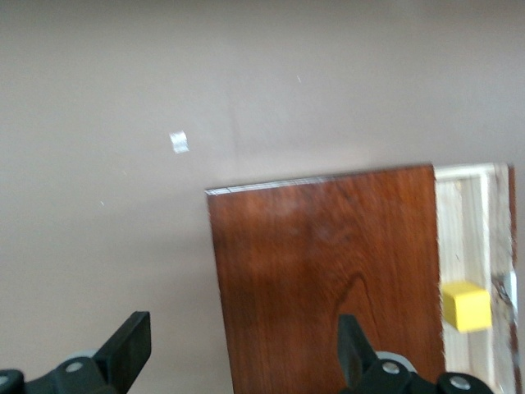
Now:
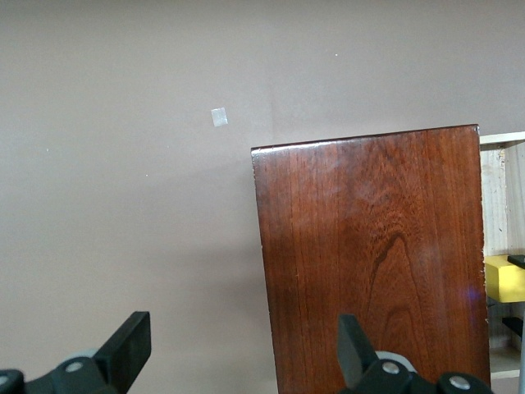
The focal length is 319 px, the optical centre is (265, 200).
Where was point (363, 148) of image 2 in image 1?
[322, 190]
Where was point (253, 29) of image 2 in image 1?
[213, 51]
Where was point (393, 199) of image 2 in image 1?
[352, 239]
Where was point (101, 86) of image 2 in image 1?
[49, 109]
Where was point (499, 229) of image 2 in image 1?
[457, 256]
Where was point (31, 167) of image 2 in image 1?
out of view
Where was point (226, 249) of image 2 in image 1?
[189, 277]
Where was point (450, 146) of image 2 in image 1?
[408, 186]
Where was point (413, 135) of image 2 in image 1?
[372, 175]
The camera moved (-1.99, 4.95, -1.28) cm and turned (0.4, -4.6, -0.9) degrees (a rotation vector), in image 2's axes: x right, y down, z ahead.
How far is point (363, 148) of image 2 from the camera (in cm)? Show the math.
In image 1: (322, 190)
Lens distortion: small
Corrected for the turn = (322, 190) rotated by (-0.4, 4.6, 0.9) degrees = (349, 193)
Disparity in y = 193 − 148 = 45 px
Pixels from centre = 193 − 200 = -7 px
Depth = (focal length × move down − pixels from centre × move ahead) ÷ disparity = (319 × 4.95 − (-7) × (-1.28)) ÷ 45 = (1579.05 − 8.96) ÷ 45 = 1570.09 ÷ 45 = 34.9 cm
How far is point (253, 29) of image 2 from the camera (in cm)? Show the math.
In image 1: (213, 51)
Lens distortion: small
Corrected for the turn = (213, 51) rotated by (-0.4, 4.6, 0.9) degrees = (241, 55)
Disparity in y = 55 − 29 = 26 px
Pixels from centre = 55 − 200 = -145 px
Depth = (focal length × move down − pixels from centre × move ahead) ÷ disparity = (319 × 4.95 − (-145) × (-1.28)) ÷ 26 = (1579.05 − 185.6) ÷ 26 = 1393.45 ÷ 26 = 53.6 cm
